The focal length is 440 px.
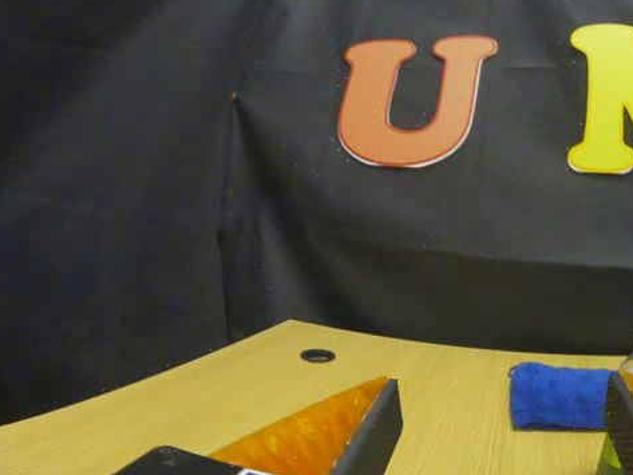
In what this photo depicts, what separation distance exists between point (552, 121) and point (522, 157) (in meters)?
0.078

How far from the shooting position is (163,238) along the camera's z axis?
0.783 m

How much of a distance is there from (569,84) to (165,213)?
2.439ft

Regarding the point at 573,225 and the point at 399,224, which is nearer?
the point at 573,225

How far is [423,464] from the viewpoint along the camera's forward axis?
0.318 meters

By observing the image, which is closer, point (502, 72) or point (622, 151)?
point (622, 151)

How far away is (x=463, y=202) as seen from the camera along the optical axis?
606 millimetres

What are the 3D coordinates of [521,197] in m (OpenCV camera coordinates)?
(0.292, -0.065, 0.553)

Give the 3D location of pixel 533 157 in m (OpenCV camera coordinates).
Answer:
(0.308, -0.133, 0.541)

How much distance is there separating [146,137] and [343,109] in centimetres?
38.3

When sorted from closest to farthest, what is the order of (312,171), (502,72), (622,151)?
(622,151), (502,72), (312,171)

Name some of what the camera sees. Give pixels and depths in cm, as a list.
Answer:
- blue towel (569, 392): 39.2 cm

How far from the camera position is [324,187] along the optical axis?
2.472ft

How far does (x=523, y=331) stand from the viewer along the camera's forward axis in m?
0.574

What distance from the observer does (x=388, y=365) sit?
0.562 metres

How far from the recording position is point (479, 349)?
0.607m

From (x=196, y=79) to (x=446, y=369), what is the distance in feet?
2.422

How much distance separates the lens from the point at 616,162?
0.467m
